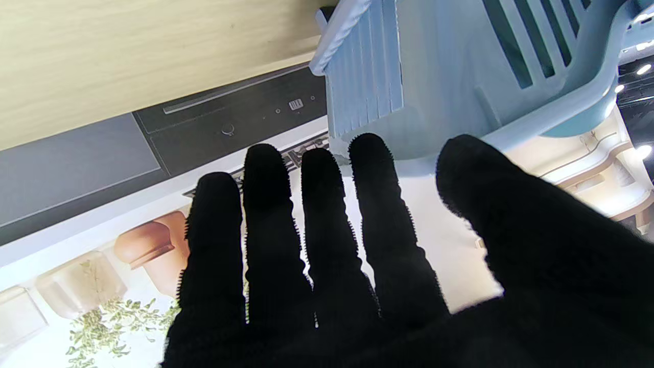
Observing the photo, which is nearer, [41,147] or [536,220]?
[536,220]

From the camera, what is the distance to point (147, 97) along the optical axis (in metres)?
0.379

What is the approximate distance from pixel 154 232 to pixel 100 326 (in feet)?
0.488

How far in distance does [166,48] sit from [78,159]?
26.1cm

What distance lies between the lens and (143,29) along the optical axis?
9.66 inches

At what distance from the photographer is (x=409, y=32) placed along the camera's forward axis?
18.6cm

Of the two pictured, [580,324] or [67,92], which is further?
[67,92]

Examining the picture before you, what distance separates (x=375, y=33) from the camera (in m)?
0.229

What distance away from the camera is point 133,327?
430 mm

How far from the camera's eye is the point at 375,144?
0.107 metres

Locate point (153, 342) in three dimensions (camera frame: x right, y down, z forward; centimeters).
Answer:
(-28.3, 25.6, 44.1)

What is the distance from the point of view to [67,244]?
0.398 metres

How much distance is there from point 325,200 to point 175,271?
47.1cm

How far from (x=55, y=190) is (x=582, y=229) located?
56.6 centimetres

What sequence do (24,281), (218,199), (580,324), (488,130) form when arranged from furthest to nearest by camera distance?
(24,281) > (488,130) > (218,199) > (580,324)

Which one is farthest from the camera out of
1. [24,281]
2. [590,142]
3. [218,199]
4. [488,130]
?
[590,142]

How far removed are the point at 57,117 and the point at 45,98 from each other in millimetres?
61

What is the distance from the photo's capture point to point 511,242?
0.207ft

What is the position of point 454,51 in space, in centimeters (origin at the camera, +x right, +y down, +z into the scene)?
(7.3, -7.7, 16.5)

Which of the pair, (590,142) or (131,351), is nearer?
(131,351)

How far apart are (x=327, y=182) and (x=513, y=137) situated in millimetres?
107

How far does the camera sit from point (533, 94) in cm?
16.2

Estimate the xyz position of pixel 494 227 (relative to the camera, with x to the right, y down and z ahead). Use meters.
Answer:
(0.040, 0.011, 0.067)
